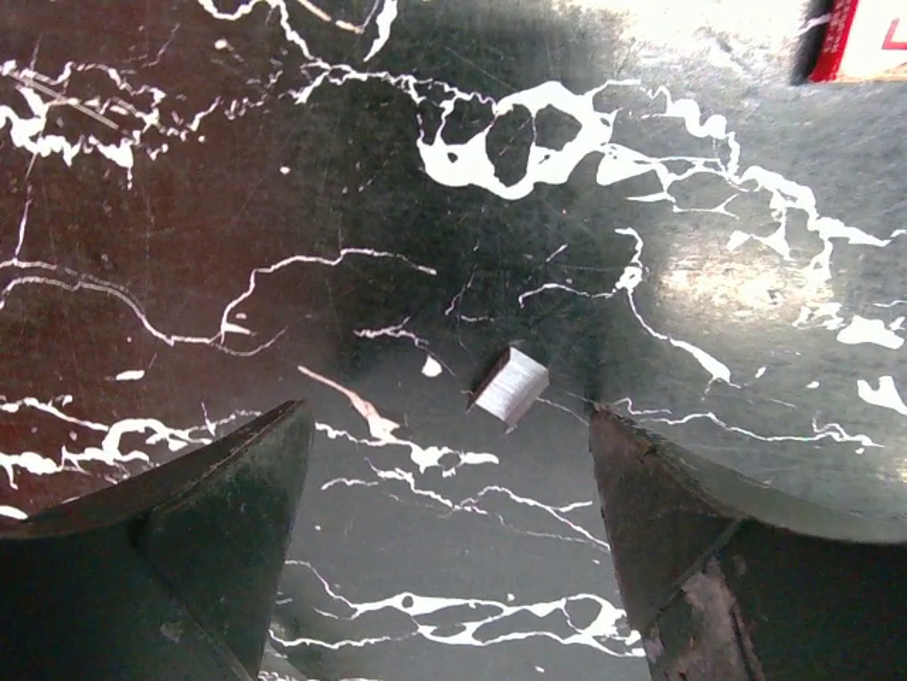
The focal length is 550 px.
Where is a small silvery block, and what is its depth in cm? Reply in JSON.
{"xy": [508, 388], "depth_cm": 15.5}
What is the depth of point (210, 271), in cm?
15.1
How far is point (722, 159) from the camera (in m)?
0.123
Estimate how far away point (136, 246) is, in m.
0.151
